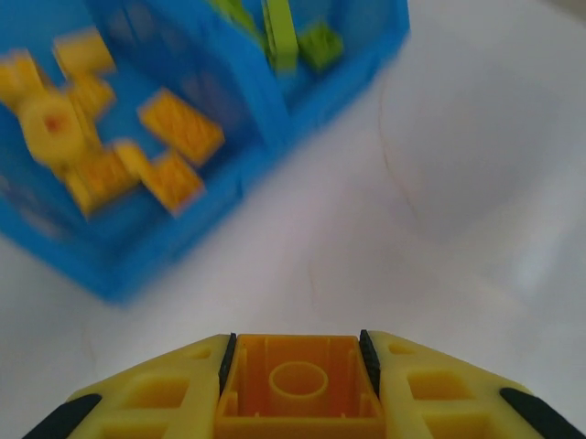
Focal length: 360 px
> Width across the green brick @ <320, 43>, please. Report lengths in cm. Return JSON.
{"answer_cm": 3.7}
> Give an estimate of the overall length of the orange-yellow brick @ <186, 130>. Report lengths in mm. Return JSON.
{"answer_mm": 67}
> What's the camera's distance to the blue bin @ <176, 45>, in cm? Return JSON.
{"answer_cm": 23.9}
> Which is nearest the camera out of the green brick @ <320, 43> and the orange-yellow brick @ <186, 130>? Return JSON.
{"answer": "orange-yellow brick"}
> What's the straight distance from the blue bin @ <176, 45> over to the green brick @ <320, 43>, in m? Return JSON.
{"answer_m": 0.143}
